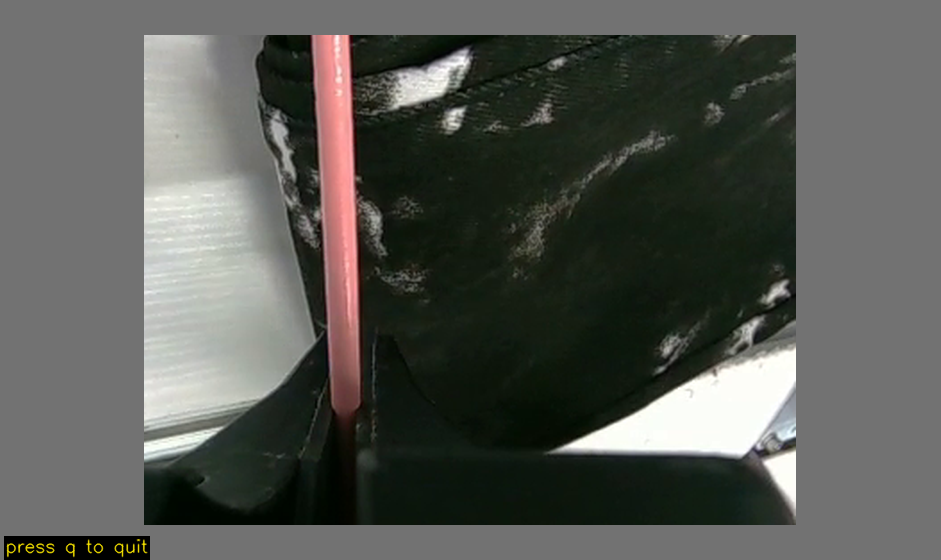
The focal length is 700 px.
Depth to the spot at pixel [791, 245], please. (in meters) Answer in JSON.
{"estimate_m": 0.283}
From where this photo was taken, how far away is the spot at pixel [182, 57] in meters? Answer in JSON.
{"estimate_m": 0.154}
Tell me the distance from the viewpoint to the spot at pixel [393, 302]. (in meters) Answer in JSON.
{"estimate_m": 0.189}
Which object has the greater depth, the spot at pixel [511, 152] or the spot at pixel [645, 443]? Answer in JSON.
{"estimate": "spot at pixel [645, 443]"}
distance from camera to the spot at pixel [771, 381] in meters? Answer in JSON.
{"estimate_m": 0.435}
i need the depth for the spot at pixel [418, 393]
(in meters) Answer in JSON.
{"estimate_m": 0.105}
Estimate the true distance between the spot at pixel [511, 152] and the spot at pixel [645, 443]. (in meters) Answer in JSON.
{"estimate_m": 0.261}
